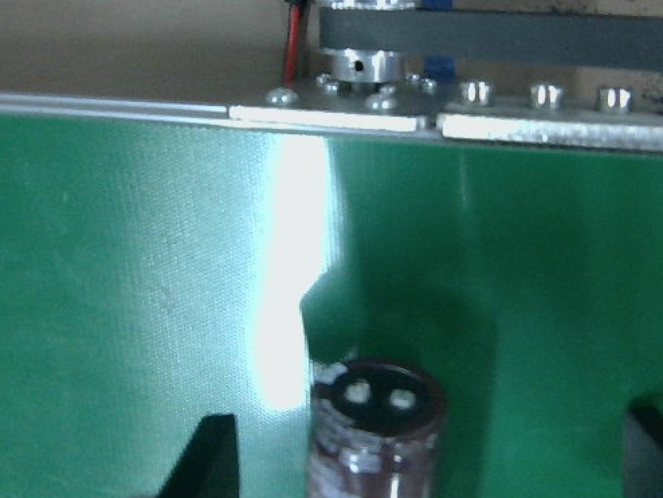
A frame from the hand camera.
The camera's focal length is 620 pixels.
What distance separates the capacitor from the camera in centimeters? -> 13.6 centimetres
does the tool need to go right to center on the capacitor
Write 1 for yes and 0 for no. -> 0
